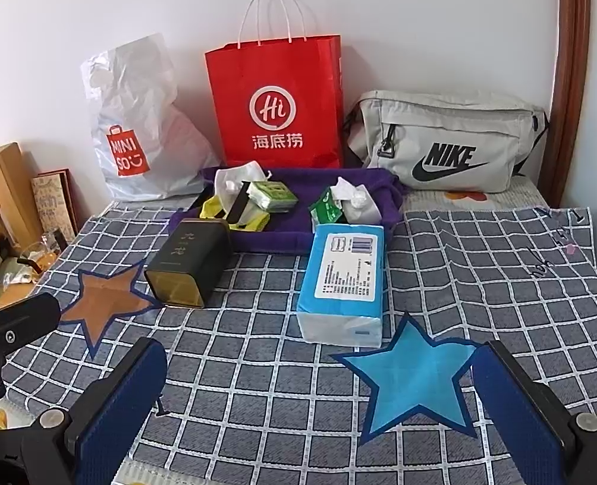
**How far away from the viewer does the spot at (300, 91) sit?**
approx. 23.7 in

**How far does the camera sit from the spot at (443, 115)?**
approx. 23.1 in

**Compared with the spot at (297, 250), is the spot at (123, 192) closer to the camera? Answer yes or no.**
no

